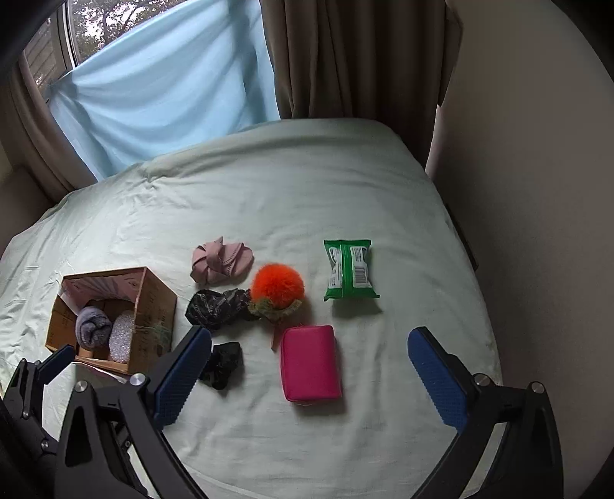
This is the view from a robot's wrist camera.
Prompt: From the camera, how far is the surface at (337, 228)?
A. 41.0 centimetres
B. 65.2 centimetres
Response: A.

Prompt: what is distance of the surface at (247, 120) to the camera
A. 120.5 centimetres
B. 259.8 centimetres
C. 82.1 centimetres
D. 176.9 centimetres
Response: C.

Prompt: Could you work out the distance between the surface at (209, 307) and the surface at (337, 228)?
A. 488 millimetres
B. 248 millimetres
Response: B.

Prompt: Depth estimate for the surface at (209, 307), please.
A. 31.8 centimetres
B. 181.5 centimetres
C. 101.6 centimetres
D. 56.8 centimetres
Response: A.

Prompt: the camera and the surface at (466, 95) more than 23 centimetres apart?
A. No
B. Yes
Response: B.

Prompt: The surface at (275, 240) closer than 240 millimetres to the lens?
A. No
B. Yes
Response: A.

